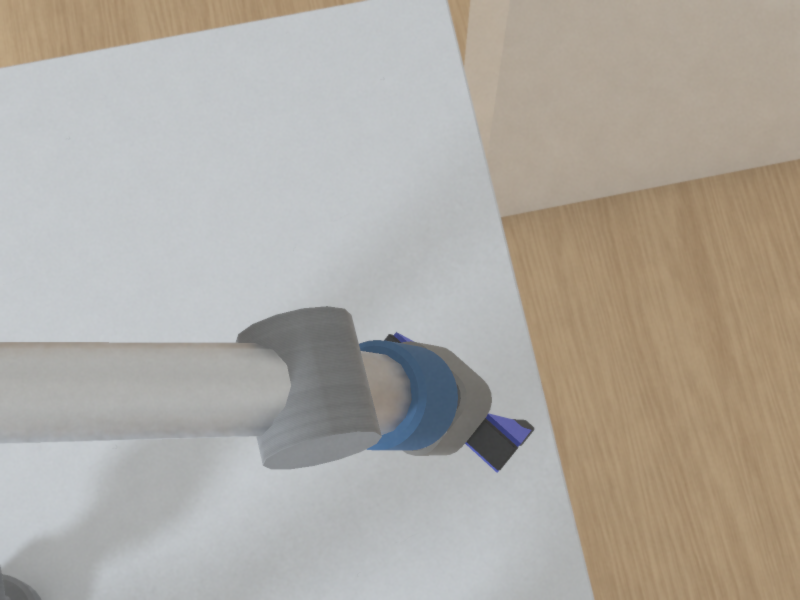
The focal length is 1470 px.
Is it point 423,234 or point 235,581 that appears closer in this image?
point 235,581

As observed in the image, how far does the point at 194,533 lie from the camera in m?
1.192

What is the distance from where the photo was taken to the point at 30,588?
1157mm

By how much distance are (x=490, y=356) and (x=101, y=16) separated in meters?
1.180

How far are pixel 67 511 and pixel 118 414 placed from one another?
25.44 inches

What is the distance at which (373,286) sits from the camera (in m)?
1.256

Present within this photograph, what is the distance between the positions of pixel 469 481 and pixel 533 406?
83 millimetres

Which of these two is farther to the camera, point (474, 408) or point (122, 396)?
point (474, 408)

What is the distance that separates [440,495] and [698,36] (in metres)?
0.715

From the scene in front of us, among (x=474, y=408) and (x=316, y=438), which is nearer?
(x=316, y=438)

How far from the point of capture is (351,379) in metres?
0.626

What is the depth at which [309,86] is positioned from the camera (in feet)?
4.310

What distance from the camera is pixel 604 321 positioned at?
2.045 metres

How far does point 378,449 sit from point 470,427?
7.8 cm

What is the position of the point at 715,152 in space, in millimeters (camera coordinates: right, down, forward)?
(433, -202, 2021)

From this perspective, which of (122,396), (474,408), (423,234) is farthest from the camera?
(423,234)

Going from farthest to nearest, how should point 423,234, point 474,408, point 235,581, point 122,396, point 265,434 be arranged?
point 423,234 → point 235,581 → point 474,408 → point 265,434 → point 122,396

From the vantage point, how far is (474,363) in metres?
1.236

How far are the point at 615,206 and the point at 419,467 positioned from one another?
3.193 feet

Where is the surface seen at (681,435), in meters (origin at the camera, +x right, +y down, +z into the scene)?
(0.381, 0.183, 1.995)

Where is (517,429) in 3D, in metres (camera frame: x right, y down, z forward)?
(0.065, 0.071, 0.810)

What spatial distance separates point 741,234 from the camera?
6.838ft

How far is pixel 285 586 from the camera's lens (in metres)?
1.179
